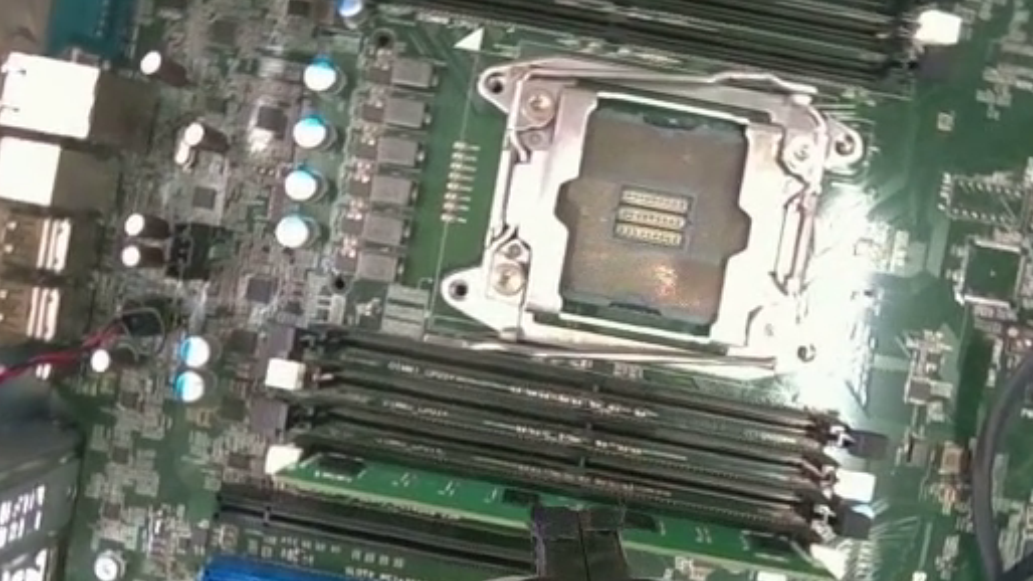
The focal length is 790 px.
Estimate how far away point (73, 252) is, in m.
0.204
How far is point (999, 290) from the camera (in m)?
0.211
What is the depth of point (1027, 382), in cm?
20.0
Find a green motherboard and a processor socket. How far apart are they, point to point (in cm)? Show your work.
Green motherboard: pixel (985, 228), depth ≈ 21.1 cm
Processor socket: pixel (652, 220), depth ≈ 21.0 cm
Difference in the image plane ≈ 9.0 cm
Depth difference = 21.1 − 21.0 = 0.1 cm
Total distance = √(difference in the image plane² + depth difference²) = √(9.0² + 0.1²) = 9.0 cm
